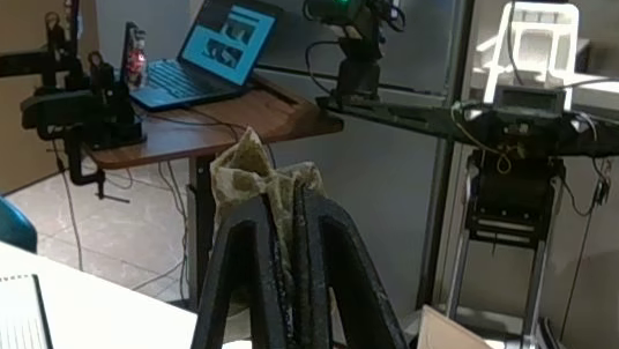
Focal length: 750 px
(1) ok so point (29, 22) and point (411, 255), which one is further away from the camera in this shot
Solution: point (29, 22)
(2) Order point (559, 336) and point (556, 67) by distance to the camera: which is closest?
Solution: point (556, 67)
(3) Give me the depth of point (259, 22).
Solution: about 165 cm
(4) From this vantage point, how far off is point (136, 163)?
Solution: about 133 cm
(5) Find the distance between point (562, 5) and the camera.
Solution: about 142 cm
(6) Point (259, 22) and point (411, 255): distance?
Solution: about 63 cm
